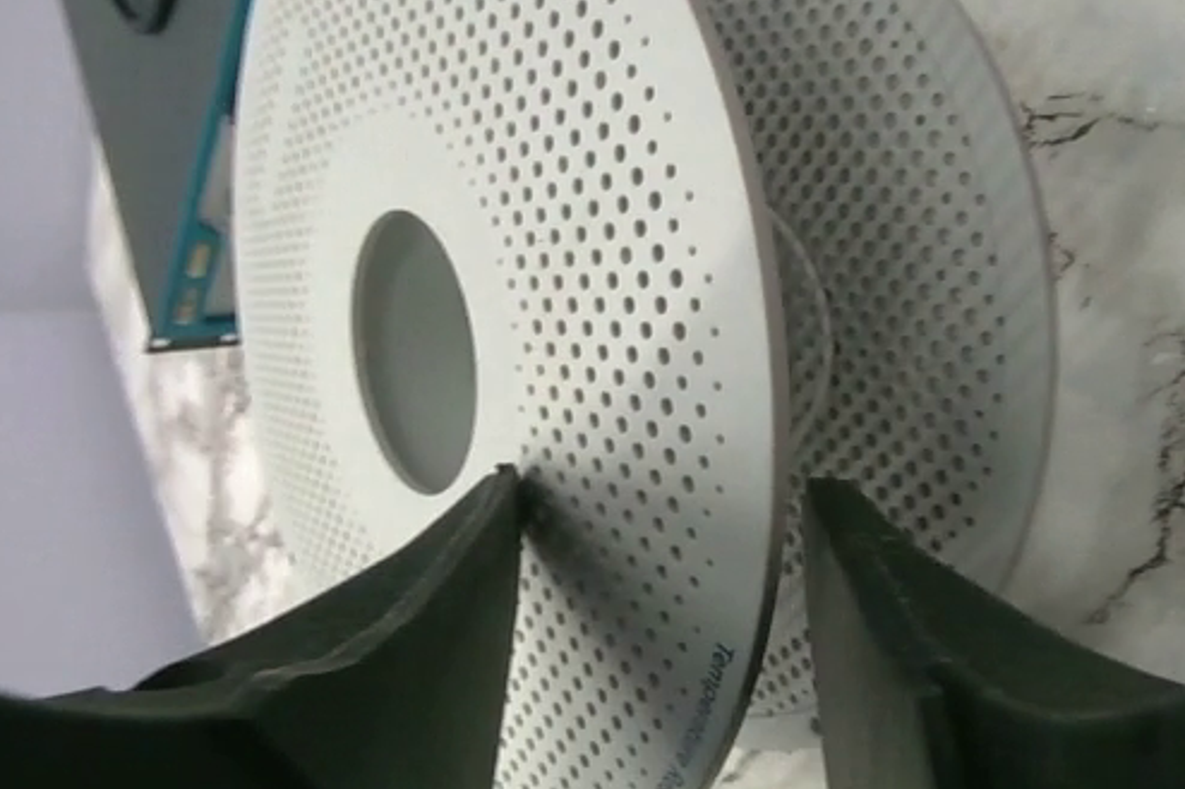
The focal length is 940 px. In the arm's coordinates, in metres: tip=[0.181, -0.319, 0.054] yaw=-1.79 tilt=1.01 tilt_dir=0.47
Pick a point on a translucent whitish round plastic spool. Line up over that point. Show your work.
Translucent whitish round plastic spool: pixel (504, 260)
Where the gripper would land: (681, 503)
Offset right in the picture ≈ -0.021 m
Offset up in the picture ≈ 0.038 m
Picture right, in the arm's axes = (cos(yaw), sin(yaw)) = (cos(-1.79), sin(-1.79)) = (-0.217, -0.976)
Picture up, in the arm's axes = (-sin(yaw), cos(yaw)) = (0.976, -0.217)
Move = offset right · picture right + offset up · picture up = -0.021 · (-0.217, -0.976) + 0.038 · (0.976, -0.217) = (0.042, 0.012) m
New position = tip + move = (0.181, -0.319) + (0.042, 0.012) = (0.223, -0.307) m
Length of the move = √(0.042² + 0.012²) = 0.044 m
Lined up before moving (within 0.02 m)? 0.044 ≥ 0.02, so no
